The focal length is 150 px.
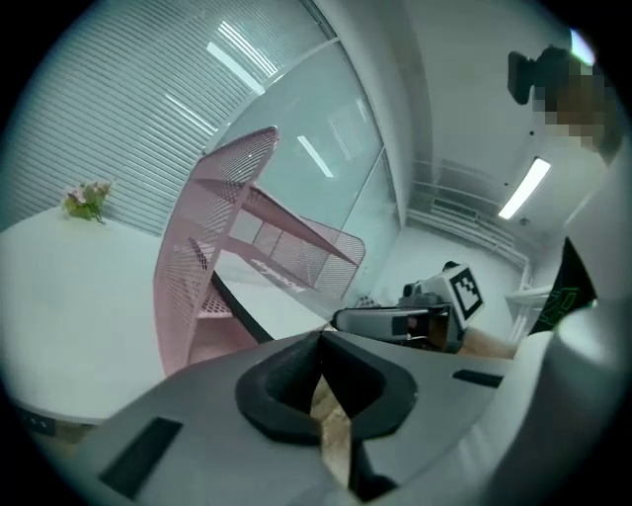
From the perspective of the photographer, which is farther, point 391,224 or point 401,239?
point 401,239

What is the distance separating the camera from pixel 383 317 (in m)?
0.14

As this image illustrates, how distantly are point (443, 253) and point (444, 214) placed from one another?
714 mm

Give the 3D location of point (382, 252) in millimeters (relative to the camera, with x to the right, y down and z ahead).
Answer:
(1089, -46, 2408)

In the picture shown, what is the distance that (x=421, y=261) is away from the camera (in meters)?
2.49

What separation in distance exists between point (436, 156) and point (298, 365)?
2869 mm

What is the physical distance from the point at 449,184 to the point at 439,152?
2.022 feet

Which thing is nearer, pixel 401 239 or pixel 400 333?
pixel 400 333

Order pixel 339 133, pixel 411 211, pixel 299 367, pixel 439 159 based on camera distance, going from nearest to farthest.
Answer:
pixel 299 367, pixel 339 133, pixel 439 159, pixel 411 211

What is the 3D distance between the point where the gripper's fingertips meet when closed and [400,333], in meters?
0.09

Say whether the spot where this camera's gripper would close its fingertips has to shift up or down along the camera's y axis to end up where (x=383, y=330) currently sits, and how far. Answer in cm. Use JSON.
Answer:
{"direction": "down", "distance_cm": 2.6}

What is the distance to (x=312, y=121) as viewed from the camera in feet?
2.23

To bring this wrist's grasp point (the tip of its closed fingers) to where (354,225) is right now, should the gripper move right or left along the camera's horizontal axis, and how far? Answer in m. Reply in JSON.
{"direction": "right", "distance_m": 0.341}

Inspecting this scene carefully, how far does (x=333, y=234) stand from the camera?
297 mm

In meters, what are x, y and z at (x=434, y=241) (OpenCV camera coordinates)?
(2.219, -0.261, 2.444)

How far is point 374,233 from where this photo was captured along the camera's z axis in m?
1.86

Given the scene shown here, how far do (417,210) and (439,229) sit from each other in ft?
2.02

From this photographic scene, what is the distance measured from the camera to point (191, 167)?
1.345 feet

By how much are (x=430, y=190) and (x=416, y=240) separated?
3.235 ft

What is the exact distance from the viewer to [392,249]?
279.8 centimetres

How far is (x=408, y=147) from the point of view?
163.6 cm

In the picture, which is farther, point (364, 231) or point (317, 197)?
point (364, 231)

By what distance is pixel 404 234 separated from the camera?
2758 millimetres

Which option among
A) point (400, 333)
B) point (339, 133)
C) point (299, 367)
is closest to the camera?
point (299, 367)

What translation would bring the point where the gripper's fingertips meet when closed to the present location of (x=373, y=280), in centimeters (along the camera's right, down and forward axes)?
(102.0, 40.9, 254.0)

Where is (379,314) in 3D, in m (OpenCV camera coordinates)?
(0.066, 0.064, 0.147)

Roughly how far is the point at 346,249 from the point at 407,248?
2.92 metres
